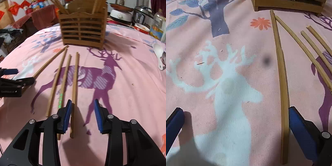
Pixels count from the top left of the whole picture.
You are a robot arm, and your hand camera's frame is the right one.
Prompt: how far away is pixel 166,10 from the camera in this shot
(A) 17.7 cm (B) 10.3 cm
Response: (A)

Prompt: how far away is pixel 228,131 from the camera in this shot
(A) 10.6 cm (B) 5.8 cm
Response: (A)

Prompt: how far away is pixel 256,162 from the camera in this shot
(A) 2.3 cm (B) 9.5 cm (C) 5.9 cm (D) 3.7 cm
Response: (B)

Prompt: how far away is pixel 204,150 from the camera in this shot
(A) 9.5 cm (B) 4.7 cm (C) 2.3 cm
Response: (A)

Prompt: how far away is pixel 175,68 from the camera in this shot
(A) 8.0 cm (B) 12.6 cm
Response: (B)

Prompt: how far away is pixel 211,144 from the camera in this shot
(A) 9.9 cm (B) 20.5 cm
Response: (A)

